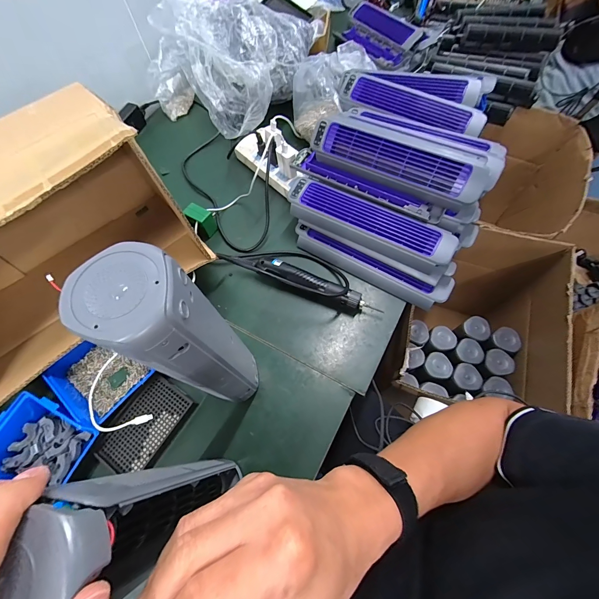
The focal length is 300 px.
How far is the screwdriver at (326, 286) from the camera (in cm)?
52.4
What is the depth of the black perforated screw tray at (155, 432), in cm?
44.6
